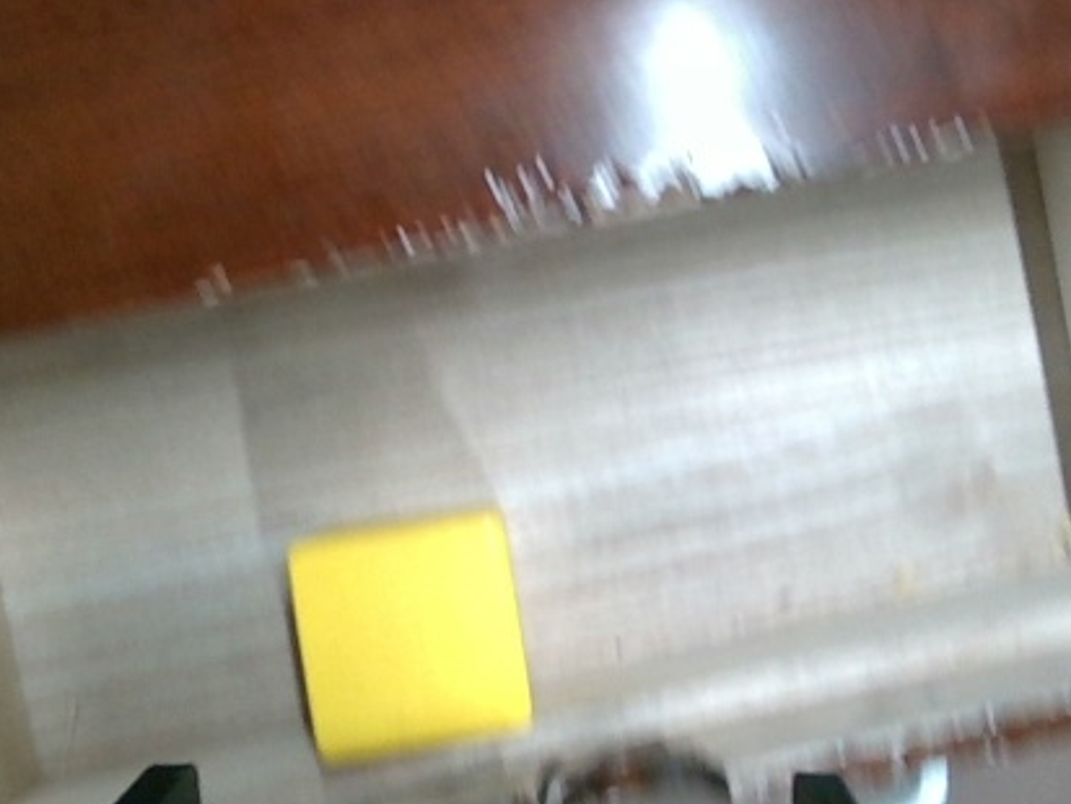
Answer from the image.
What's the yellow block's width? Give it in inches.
2.0 inches.

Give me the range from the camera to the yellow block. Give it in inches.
9.0 inches.

